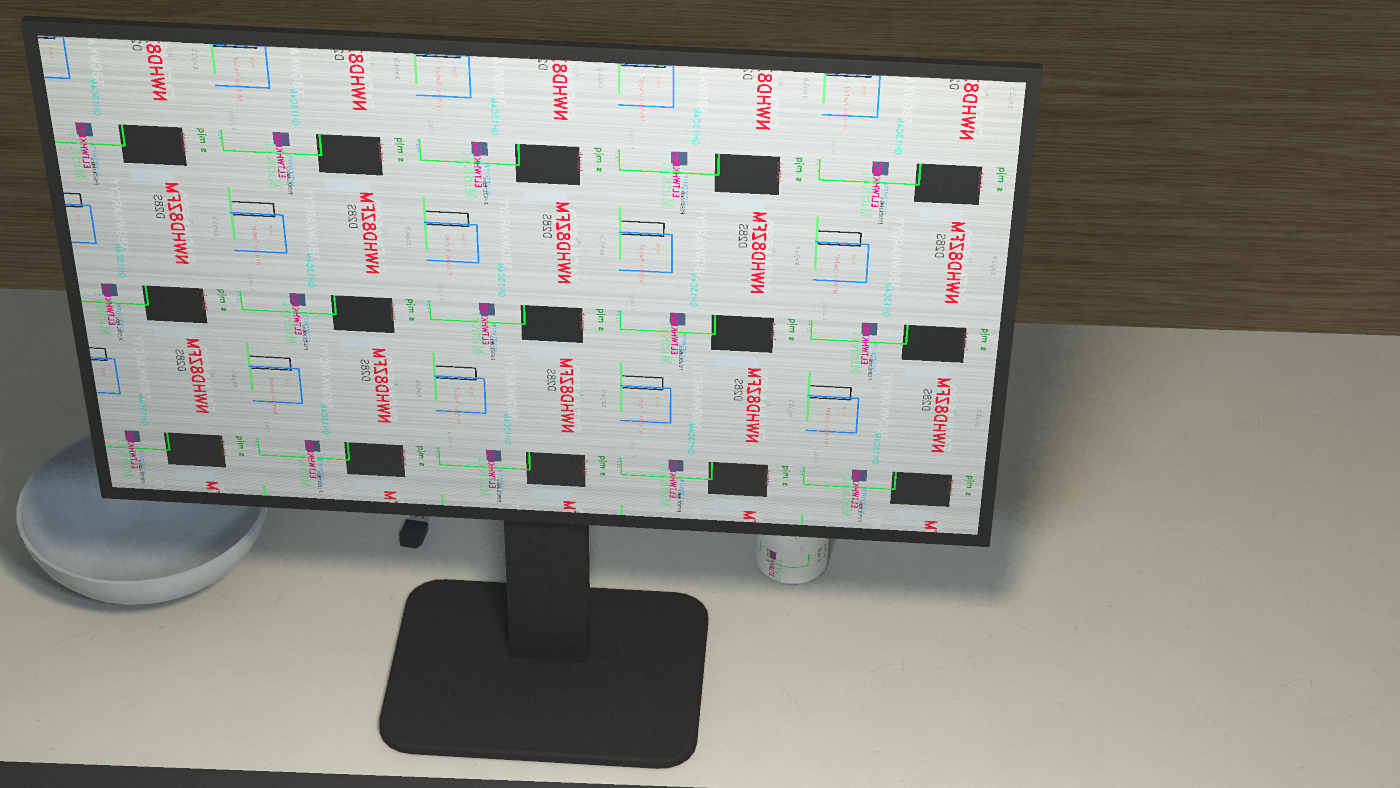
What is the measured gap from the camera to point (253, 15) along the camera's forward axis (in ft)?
13.356

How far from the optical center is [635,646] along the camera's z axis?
1858 millimetres

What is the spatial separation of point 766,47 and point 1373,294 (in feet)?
3.356

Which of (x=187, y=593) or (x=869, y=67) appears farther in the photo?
(x=187, y=593)

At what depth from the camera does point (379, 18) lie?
4.069 m

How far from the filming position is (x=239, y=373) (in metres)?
1.689

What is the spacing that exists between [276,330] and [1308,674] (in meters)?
0.769

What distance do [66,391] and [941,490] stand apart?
0.770 m

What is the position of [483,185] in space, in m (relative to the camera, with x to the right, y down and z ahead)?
(-0.131, -0.127, 1.585)

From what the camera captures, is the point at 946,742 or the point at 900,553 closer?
the point at 946,742

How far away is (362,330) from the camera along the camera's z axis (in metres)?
1.661

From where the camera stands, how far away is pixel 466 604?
189.0 cm

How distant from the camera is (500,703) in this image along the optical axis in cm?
181.2

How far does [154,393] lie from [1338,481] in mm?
913

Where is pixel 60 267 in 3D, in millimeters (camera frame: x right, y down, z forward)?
(-868, -172, 3543)

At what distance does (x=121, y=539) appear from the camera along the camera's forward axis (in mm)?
1948

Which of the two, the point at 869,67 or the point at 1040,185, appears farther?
the point at 1040,185
